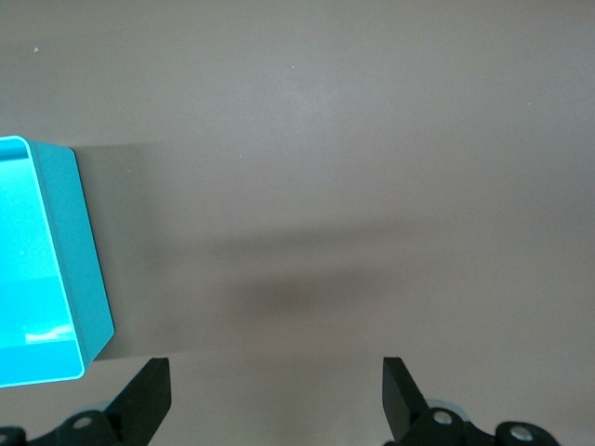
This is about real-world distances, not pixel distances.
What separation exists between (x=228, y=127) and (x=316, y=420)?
50.1 cm

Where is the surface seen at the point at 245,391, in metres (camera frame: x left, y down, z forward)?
(0.091, 0.277, 0.602)

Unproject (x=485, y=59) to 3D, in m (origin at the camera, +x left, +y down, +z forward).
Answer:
(-0.259, -0.235, 0.499)

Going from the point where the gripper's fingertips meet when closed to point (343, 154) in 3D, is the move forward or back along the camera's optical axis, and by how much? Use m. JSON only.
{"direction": "forward", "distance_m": 0.361}

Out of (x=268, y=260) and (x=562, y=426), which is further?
(x=562, y=426)

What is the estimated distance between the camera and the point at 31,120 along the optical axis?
1.691 ft

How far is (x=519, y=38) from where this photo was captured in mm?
494

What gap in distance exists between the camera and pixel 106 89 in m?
0.51

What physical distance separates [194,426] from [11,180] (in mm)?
490

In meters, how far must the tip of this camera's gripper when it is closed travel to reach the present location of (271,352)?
0.45

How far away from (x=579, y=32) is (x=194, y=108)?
543mm

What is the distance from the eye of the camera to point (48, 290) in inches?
22.29

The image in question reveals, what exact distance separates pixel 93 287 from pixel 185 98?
31.1cm

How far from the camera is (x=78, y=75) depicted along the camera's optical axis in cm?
50.3

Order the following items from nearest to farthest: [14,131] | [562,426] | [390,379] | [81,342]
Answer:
[390,379] → [81,342] → [14,131] → [562,426]

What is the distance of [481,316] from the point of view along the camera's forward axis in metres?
0.57

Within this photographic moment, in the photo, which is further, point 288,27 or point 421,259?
point 421,259

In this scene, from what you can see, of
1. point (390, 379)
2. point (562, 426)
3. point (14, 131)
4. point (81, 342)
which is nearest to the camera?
point (390, 379)

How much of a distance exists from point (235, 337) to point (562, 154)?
571mm

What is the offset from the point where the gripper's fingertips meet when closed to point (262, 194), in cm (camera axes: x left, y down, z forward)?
(4.6, -11.0, 37.2)

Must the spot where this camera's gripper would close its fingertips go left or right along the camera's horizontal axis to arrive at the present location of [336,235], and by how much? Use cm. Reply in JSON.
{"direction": "right", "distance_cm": 6.4}

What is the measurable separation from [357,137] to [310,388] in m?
0.41

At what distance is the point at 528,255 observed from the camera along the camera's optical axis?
0.56 m

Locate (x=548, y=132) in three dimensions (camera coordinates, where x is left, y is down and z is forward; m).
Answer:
(-0.360, -0.138, 0.518)

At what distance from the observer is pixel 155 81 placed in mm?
505

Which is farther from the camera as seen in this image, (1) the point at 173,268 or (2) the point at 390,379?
(1) the point at 173,268

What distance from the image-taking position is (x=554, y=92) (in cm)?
50.8
